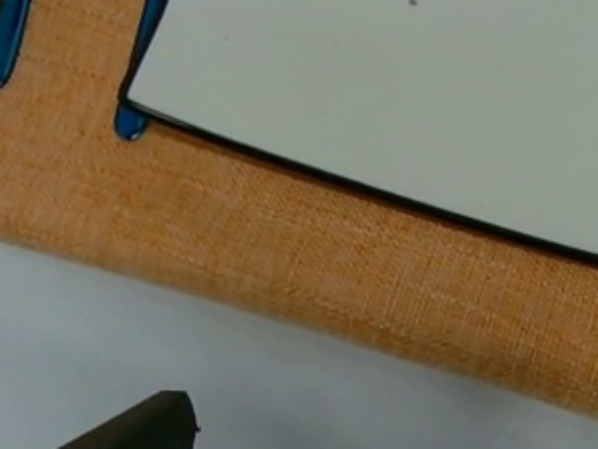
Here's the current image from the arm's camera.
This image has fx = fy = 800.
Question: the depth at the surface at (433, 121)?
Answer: 237 mm.

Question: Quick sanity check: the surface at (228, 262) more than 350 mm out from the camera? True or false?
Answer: False.

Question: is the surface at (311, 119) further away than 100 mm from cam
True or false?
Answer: True.

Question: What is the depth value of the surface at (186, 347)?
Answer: 267 mm.

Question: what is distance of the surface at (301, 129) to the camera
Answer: 244 mm.

